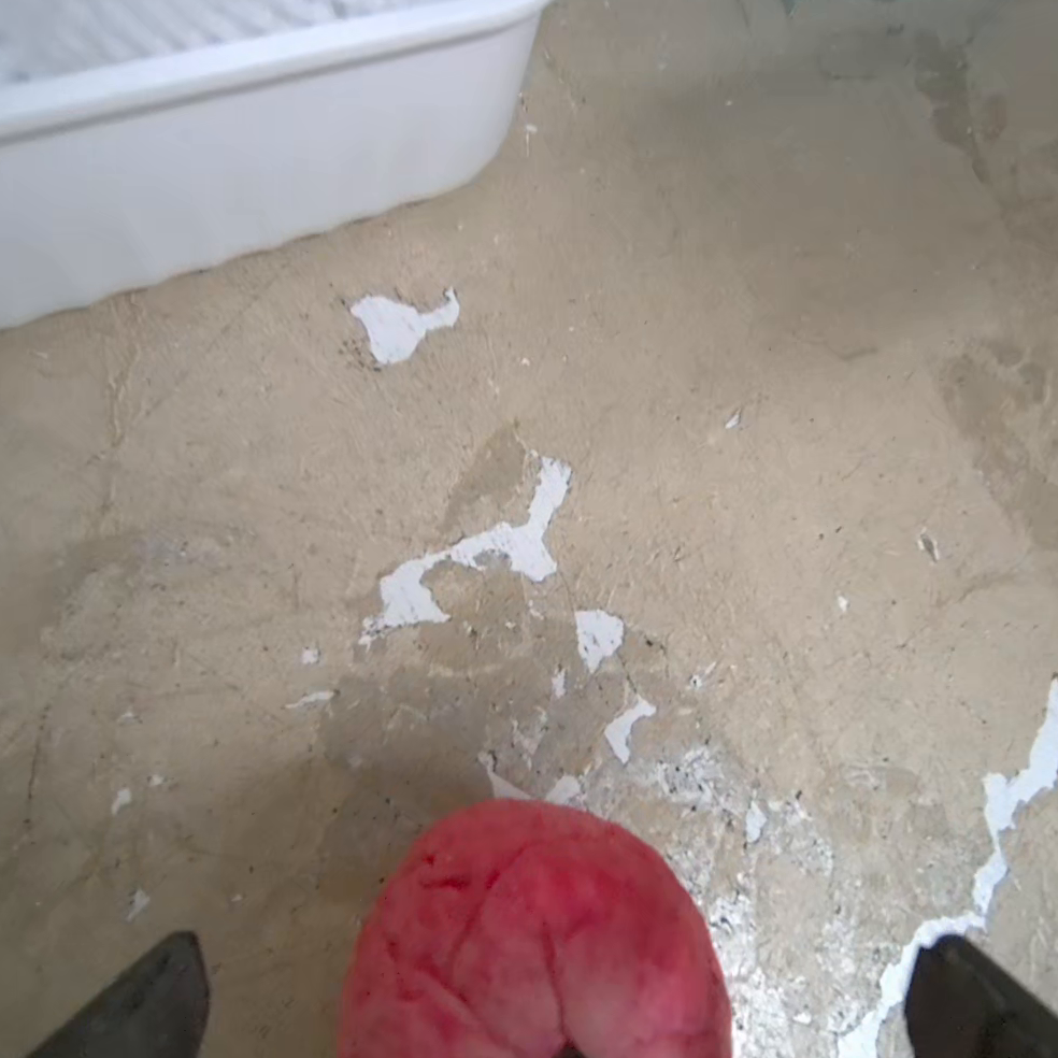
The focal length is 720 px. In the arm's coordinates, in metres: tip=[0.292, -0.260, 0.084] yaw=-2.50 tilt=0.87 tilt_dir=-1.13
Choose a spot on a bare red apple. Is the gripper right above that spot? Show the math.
Bare red apple: pixel (535, 1021)
Going straight down, the gripper lands at: (553, 973)
Offset right in the picture ≈ -0.002 m
Offset up in the picture ≈ -0.006 m
Picture right, in the arm's axes = (cos(yaw), sin(yaw)) = (cos(-2.50), sin(-2.50)) = (-0.801, -0.598)
Picture up, in the arm's axes = (-sin(yaw), cos(yaw)) = (0.598, -0.801)
Move = offset right × picture right + offset up × picture up = -0.002 × (-0.801, -0.598) + (-0.006) × (0.598, -0.801) = (-0.002, 0.006) m
Goal = tip + move = (0.292, -0.260) + (-0.002, 0.006) = (0.290, -0.254) m
Length of the move = √((-0.002)² + 0.006²) = 0.006 m
Lined up (within 0.02 m)? 0.006 < 0.02, so yes
